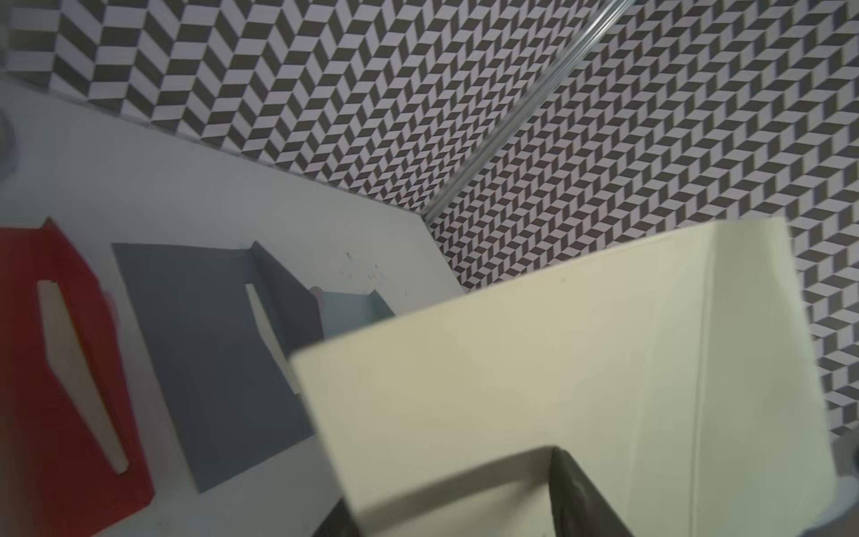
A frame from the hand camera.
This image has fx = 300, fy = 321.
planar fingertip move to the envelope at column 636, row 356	Right: 5.8 cm / up: 2.6 cm
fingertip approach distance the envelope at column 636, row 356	1.5 cm
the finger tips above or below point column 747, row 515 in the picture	Above
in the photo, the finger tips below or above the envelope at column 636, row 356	Below
